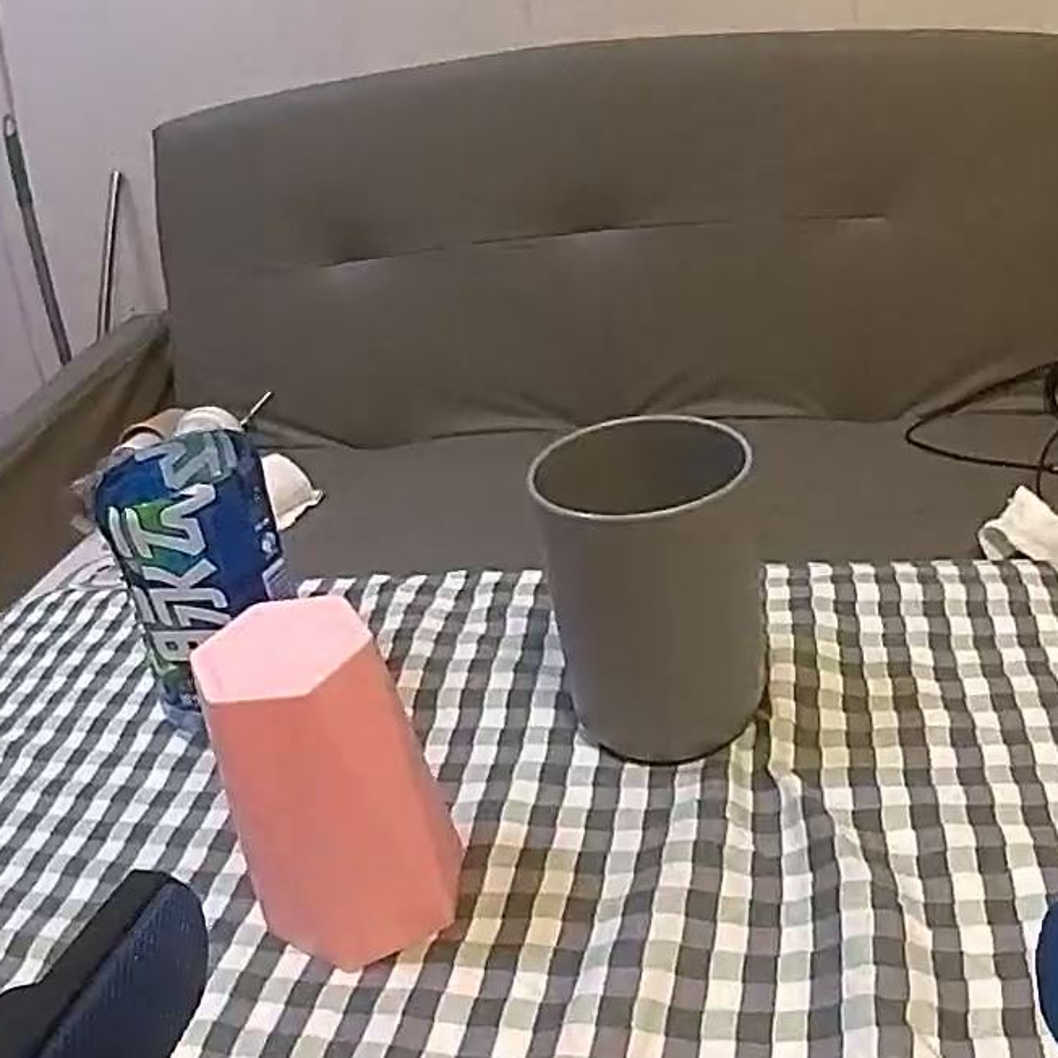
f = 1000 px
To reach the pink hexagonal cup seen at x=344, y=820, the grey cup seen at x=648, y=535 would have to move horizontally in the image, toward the left.
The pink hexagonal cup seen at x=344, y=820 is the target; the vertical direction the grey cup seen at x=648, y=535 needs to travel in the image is down.
